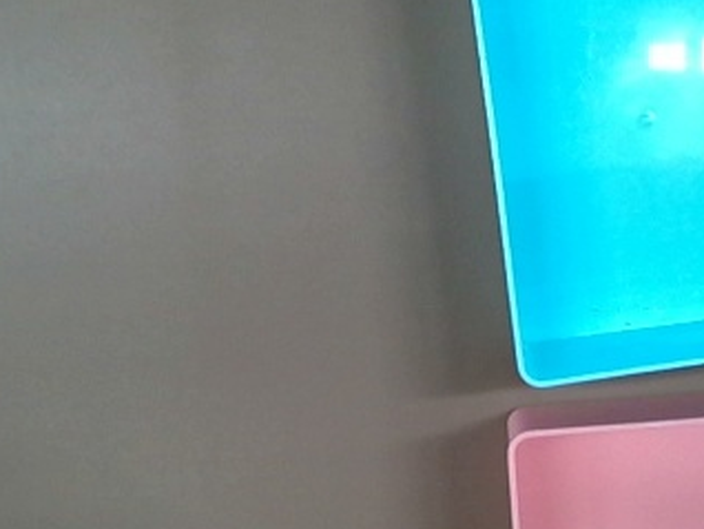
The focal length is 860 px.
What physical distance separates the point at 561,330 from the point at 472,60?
20.5cm

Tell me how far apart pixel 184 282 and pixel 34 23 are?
8.43 inches

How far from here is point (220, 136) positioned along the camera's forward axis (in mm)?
631

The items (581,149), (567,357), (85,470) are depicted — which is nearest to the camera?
(567,357)

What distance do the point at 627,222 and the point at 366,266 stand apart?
192mm

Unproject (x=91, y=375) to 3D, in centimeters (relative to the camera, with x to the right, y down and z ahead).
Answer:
(-19.4, 8.3, 65.1)

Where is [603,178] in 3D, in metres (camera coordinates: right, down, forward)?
(0.182, -0.062, 0.612)

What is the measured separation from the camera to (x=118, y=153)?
2.094 feet

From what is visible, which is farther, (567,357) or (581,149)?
(581,149)

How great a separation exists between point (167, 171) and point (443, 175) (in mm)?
201

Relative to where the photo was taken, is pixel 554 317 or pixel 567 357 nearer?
pixel 567 357

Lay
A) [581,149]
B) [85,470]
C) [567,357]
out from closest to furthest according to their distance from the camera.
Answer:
[567,357] < [581,149] < [85,470]

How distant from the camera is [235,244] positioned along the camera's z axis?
63.5 cm

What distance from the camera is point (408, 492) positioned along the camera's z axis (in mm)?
637

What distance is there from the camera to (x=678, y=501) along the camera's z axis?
24.40 inches

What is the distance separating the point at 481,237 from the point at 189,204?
0.214 metres

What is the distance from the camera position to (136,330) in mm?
646

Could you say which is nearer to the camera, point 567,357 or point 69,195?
point 567,357

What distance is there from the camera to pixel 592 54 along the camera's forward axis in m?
0.607

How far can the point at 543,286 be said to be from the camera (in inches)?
24.43

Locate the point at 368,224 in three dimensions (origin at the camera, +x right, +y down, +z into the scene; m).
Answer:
(0.013, -0.028, 0.626)

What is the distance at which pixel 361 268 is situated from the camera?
0.629 meters

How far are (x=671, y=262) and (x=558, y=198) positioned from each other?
9.5 cm
